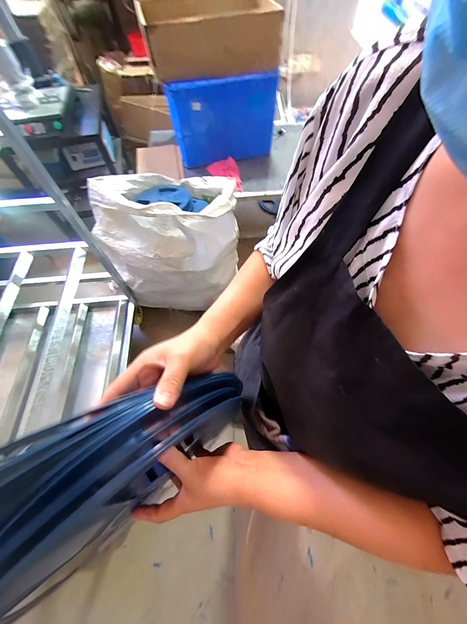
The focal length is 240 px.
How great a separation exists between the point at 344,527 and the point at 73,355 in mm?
1269

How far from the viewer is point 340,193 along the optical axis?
0.193 m

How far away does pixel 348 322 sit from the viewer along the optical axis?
0.612ft

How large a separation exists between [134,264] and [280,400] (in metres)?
1.033

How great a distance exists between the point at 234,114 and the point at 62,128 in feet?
2.905

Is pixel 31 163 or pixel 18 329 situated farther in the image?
pixel 18 329

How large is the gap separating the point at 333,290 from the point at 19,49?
183.6cm

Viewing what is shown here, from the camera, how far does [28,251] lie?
0.959 metres

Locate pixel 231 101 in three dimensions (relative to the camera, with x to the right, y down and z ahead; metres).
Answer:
(-0.013, -1.079, 1.241)

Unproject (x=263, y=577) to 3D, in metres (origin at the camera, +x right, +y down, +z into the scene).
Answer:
(0.117, 1.028, 0.936)

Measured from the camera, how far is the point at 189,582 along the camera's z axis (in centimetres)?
92.1

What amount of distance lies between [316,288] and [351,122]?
12.8 centimetres

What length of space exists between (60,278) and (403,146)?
1.394 m

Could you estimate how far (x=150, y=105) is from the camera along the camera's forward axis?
1692 millimetres

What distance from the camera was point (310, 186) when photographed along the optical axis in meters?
0.232

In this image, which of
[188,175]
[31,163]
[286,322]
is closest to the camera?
[286,322]

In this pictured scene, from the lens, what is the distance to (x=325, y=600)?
91.0 centimetres

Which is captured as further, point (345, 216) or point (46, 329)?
point (46, 329)

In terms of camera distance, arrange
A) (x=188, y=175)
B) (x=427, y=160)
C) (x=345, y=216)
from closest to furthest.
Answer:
(x=427, y=160), (x=345, y=216), (x=188, y=175)

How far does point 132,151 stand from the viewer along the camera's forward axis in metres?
2.046

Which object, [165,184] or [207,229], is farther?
[165,184]

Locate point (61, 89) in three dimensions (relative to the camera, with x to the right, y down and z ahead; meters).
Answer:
(-0.943, -1.218, 1.325)

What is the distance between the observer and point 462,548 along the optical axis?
0.195m
